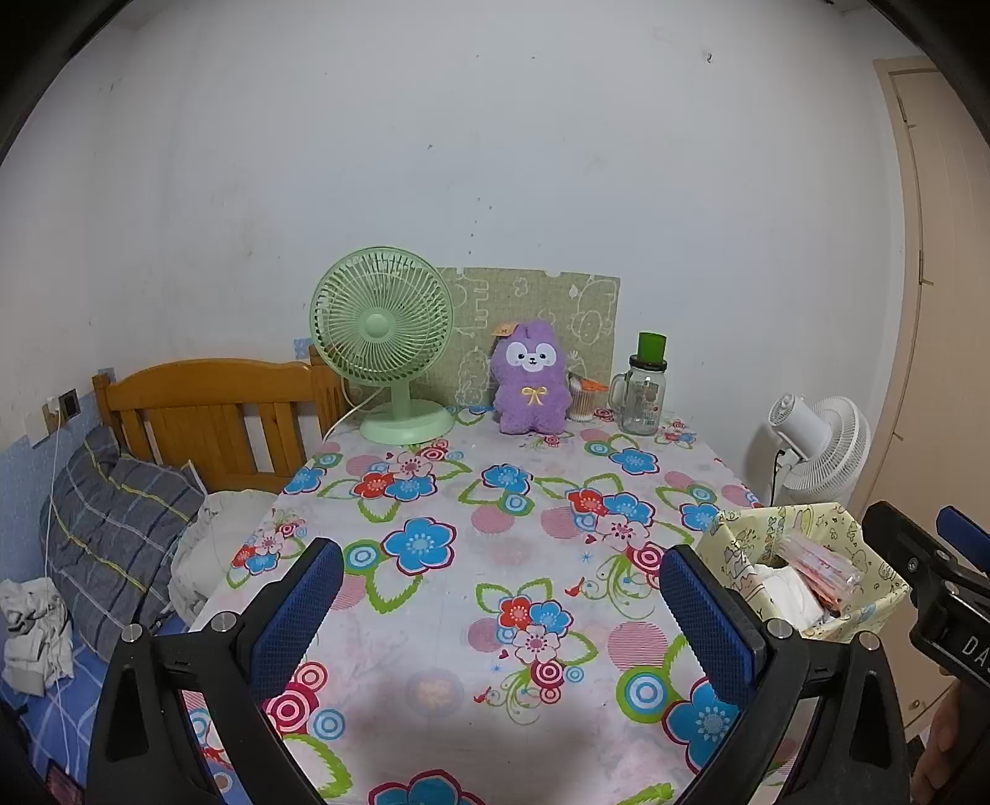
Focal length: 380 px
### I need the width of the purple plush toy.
The purple plush toy: about 0.122 m.

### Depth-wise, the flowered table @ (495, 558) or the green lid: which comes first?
I'd say the flowered table.

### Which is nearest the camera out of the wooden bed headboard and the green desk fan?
I'd say the green desk fan.

